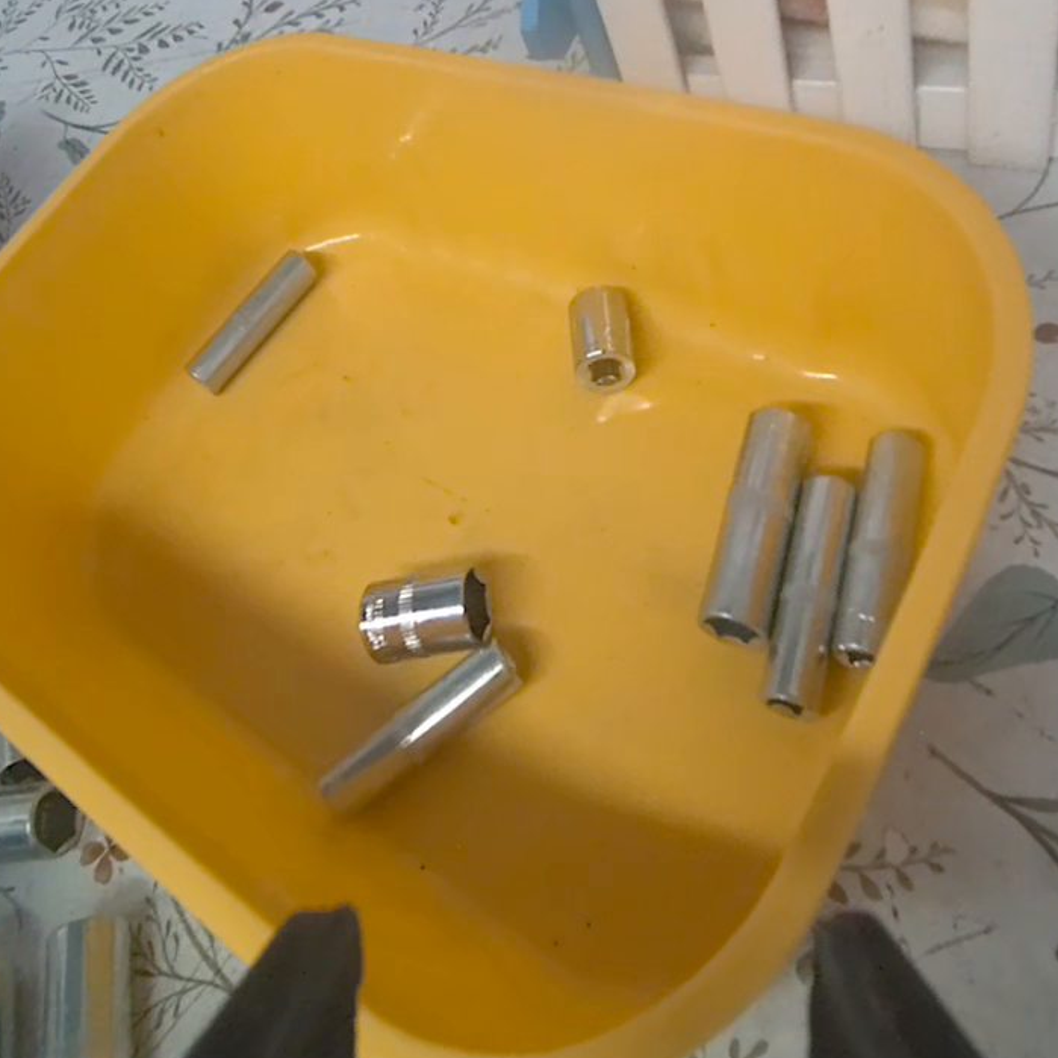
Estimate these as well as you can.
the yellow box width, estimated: 16.9 cm
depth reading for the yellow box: 28.7 cm
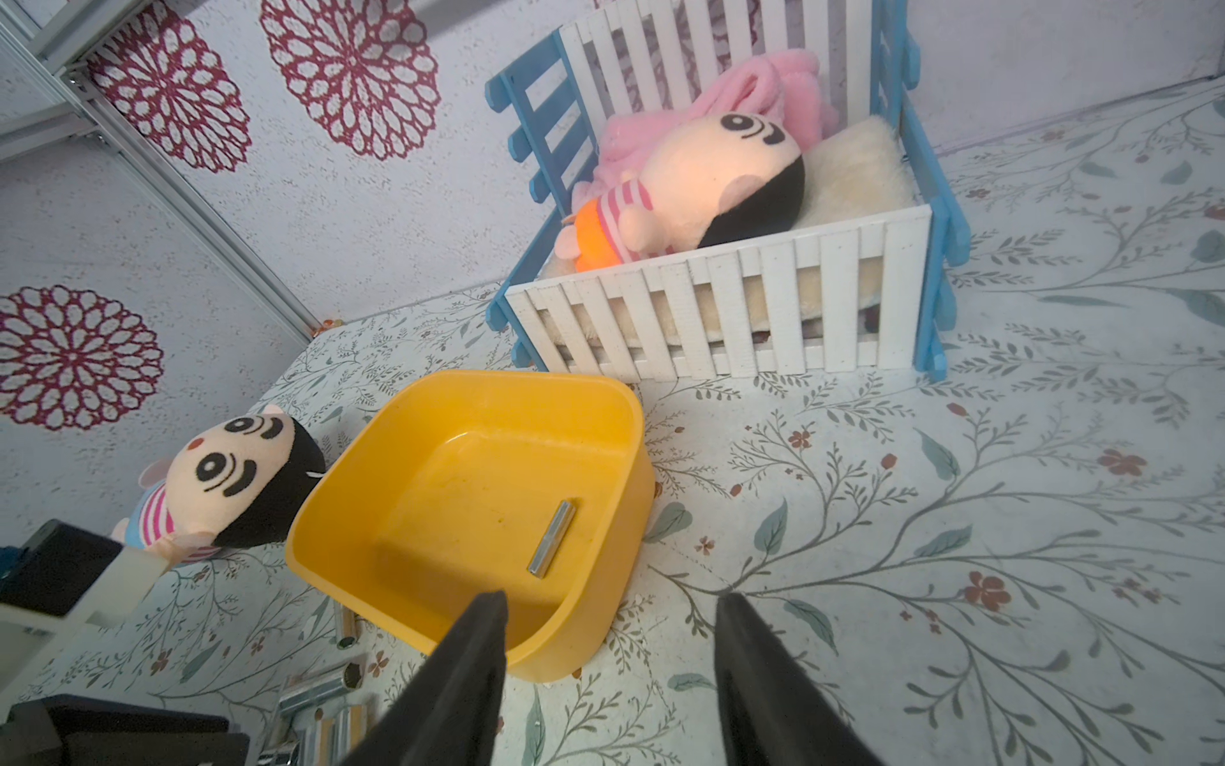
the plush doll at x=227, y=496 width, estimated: 9.4 cm
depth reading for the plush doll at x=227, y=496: 34.7 cm
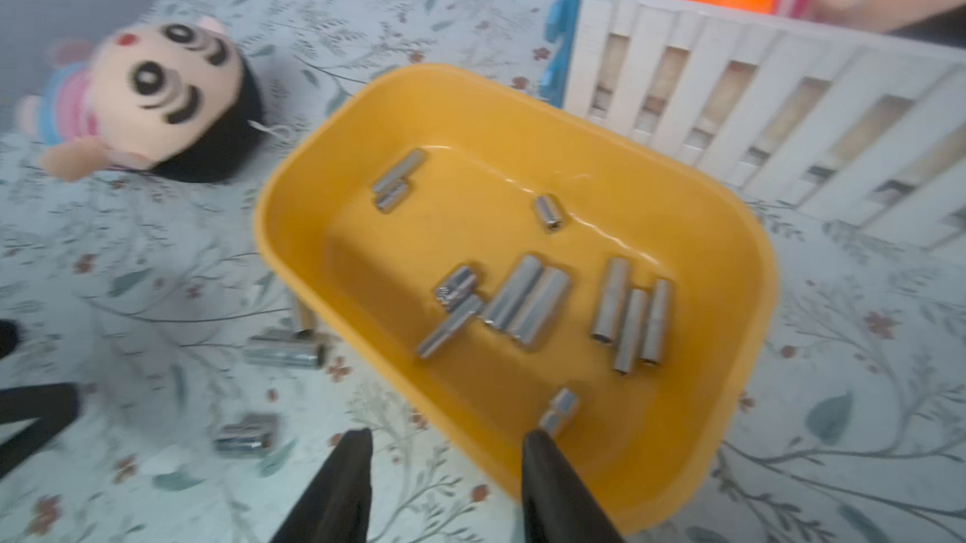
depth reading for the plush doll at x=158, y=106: 25.2 cm
